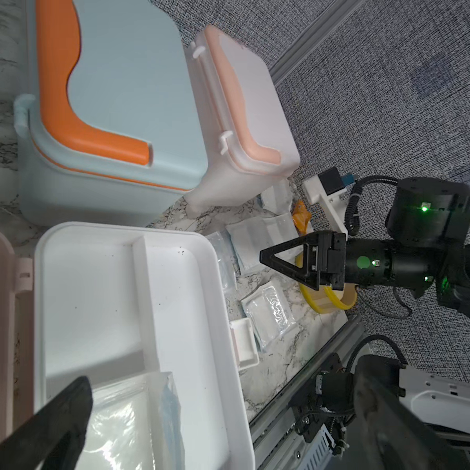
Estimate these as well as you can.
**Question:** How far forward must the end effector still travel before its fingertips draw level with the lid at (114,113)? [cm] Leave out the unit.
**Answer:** 16.9

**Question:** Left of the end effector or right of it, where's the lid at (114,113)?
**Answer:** left

